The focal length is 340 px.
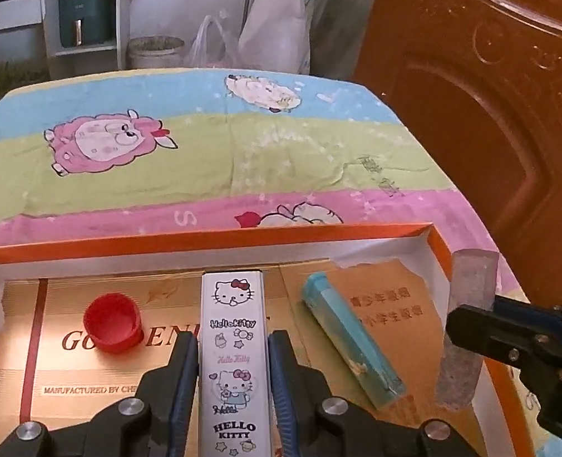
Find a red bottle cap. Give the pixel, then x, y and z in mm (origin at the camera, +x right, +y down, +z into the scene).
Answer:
(113, 323), at (-87, 49, 158)

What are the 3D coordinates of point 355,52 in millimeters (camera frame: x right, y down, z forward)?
(326, -724, 1255)

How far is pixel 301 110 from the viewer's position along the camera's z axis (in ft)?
1.267

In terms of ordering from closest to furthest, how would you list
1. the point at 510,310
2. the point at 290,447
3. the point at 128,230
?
1. the point at 290,447
2. the point at 510,310
3. the point at 128,230

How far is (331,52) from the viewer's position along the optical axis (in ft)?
4.360

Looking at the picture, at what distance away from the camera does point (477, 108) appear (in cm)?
55.3

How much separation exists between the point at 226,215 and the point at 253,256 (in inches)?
1.95

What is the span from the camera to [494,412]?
16.0 centimetres

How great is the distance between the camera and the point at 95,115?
12.08 inches

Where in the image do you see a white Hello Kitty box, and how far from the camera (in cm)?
(236, 364), 11.2 cm

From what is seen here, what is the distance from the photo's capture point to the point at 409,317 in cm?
20.8

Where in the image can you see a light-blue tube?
(352, 347)

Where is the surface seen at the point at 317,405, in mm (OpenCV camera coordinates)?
(10, 45, 79)

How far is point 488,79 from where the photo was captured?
512mm

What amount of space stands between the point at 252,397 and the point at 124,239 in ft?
0.361

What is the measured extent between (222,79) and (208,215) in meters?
0.249

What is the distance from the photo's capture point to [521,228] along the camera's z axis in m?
0.489

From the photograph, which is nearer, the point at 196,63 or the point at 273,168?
the point at 273,168

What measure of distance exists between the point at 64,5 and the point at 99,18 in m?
0.183

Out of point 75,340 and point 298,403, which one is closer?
point 298,403
